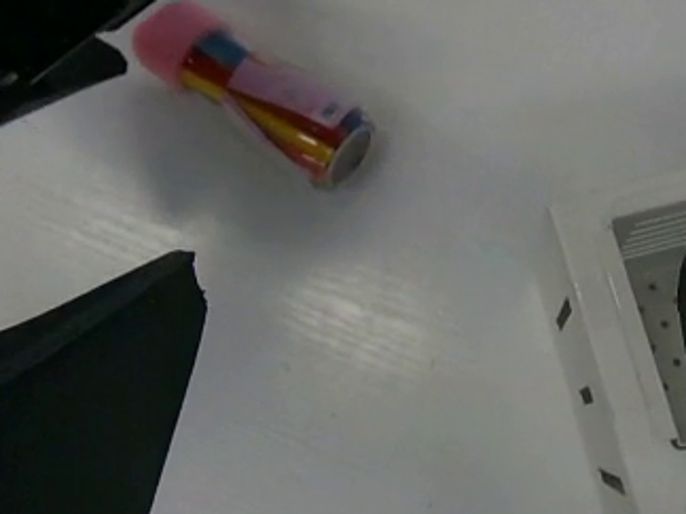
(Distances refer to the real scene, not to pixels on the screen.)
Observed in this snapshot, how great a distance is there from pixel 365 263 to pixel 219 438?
104mm

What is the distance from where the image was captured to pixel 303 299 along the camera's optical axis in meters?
0.41

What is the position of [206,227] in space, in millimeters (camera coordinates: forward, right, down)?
(428, -66, -16)

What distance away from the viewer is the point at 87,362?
11.4 cm

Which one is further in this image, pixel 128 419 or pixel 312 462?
pixel 312 462

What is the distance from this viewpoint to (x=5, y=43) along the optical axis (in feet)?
1.01

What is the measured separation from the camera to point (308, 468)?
0.40 meters

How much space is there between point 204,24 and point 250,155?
69mm

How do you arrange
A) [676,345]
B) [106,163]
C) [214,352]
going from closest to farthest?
[676,345], [214,352], [106,163]

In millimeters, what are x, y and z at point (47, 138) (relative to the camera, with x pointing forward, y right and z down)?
(453, -152, -63)

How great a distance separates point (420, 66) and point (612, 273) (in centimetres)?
19.9

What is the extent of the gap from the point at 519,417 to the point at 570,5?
0.21 meters

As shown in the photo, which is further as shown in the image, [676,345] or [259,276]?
[259,276]

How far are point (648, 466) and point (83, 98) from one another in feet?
1.12

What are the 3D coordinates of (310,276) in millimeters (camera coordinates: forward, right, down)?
(413, -15, 9)

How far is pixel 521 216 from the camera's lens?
1.311ft

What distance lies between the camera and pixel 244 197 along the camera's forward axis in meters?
0.43

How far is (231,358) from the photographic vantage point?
412 mm

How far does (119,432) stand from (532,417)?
287mm

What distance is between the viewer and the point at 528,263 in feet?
1.29

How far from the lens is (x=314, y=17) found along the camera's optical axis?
0.44 m

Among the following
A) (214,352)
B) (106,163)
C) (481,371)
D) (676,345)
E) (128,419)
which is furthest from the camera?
(106,163)

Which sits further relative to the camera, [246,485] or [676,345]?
[246,485]
